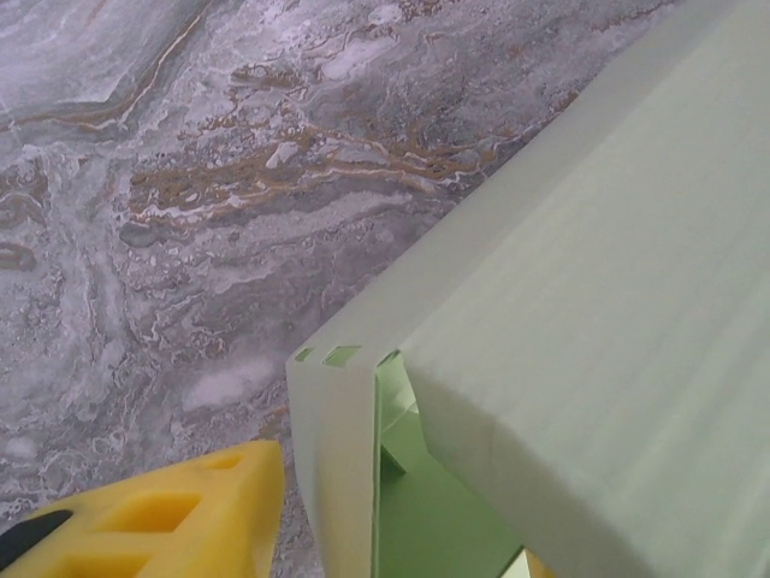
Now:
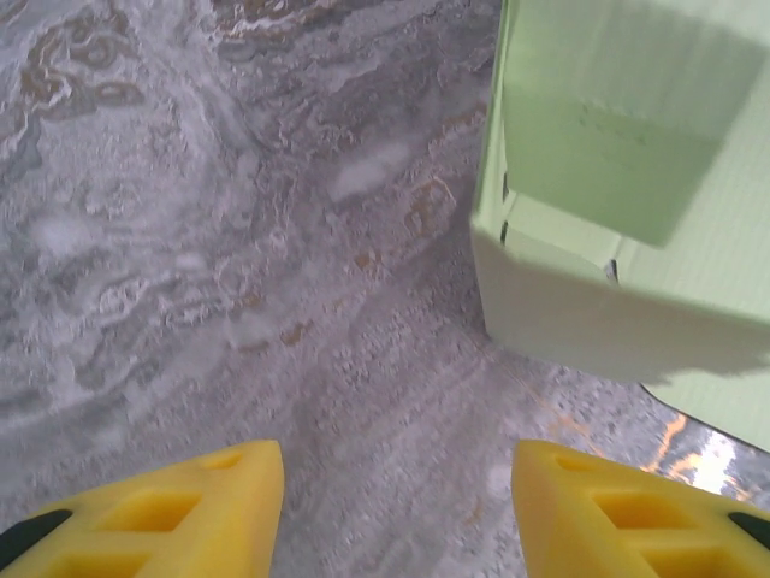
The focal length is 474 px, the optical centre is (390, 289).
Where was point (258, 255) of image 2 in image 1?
[91, 455]
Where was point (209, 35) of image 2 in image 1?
[118, 214]
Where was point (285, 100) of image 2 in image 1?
[169, 294]
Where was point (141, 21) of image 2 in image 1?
[59, 188]
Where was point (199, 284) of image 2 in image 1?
[21, 476]
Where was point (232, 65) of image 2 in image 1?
[130, 248]
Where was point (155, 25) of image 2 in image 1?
[71, 195]
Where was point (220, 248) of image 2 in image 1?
[56, 439]
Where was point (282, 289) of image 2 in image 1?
hidden
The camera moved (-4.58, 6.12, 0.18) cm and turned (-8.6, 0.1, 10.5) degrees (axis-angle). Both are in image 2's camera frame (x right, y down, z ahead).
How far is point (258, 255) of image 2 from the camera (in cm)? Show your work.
Same point in image 1: (91, 455)
Lens distortion: small
With the camera's turn undone = (91, 455) rotated by (8.6, -0.1, -10.5) degrees = (131, 428)
Disparity in y = 428 − 255 = 173 px
Pixels from centre = 428 − 289 = 139 px
Depth = (focal length × move down − pixels from centre × move ahead) / disparity = (474 × 6.12 − 139 × 0.18) / 173 = (2900.88 − 25.02) / 173 = 2875.86 / 173 = 16.6 cm
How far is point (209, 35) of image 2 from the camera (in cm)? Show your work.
Same point in image 1: (118, 214)
Lens distortion: small
With the camera's turn undone = (118, 214) rotated by (8.6, -0.1, -10.5) degrees = (93, 192)
Disparity in y = 192 − 35 = 157 px
Pixels from centre = 192 − 289 = -97 px
Depth = (focal length × move down − pixels from centre × move ahead) / disparity = (474 × 6.12 − (-97) × 0.18) / 157 = (2900.88 − (-17.46)) / 157 = 2918.34 / 157 = 18.6 cm
